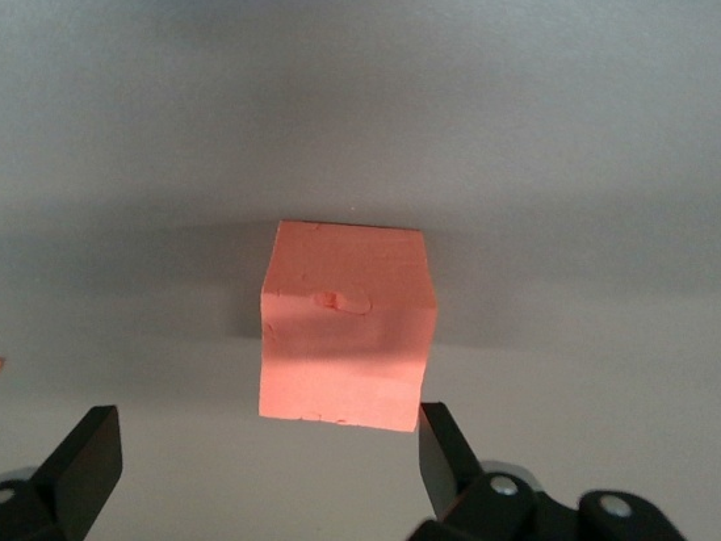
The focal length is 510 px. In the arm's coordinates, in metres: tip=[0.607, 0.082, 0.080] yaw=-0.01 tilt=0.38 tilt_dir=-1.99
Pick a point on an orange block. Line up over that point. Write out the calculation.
Orange block: at (348, 310)
Spot straight below the gripper: (287, 348)
Gap right in the image ~ 0.023 m
Gap up in the image ~ 0.018 m
Image right, in the arm's axes = (cos(yaw), sin(yaw)) = (cos(-0.01), sin(-0.01)) = (1.000, -0.010)
Image up, in the arm's axes = (-sin(yaw), cos(yaw)) = (0.010, 1.000)
Move = gap right * image right + gap up * image up = 0.023 * (1.000, -0.010) + 0.018 * (0.010, 1.000) = (0.023, 0.018) m
Target = tip + move = (0.607, 0.082) + (0.023, 0.018) = (0.630, 0.100) m
Length of the move = sqrt(0.023**2 + 0.018**2) = 0.029 m
Lined up already (within 0.02 m)? 0.029 >= 0.02, so no
